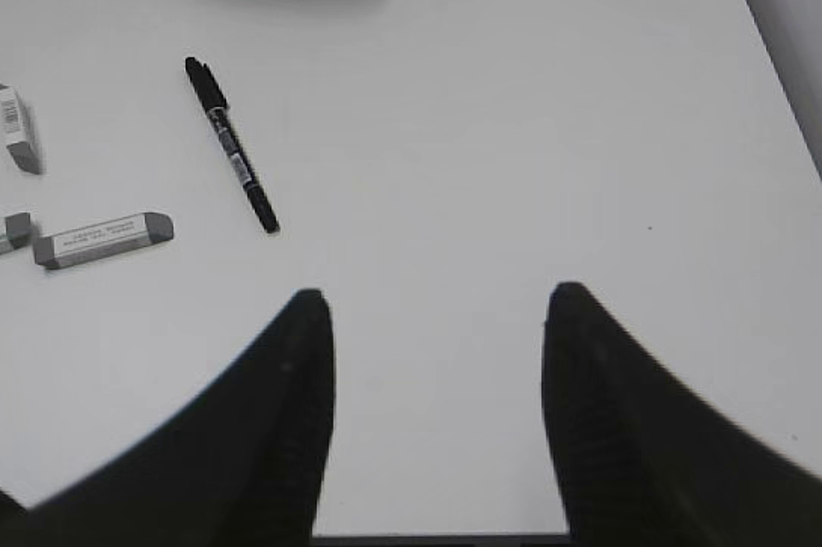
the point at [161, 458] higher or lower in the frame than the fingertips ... lower
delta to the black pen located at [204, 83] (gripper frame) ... left by 13.7 cm, down by 5.5 cm and forward by 33.6 cm
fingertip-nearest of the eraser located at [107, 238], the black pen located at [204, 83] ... eraser
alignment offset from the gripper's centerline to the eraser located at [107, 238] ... left by 16.5 cm and down by 10.6 cm
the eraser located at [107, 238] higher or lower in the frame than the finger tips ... higher
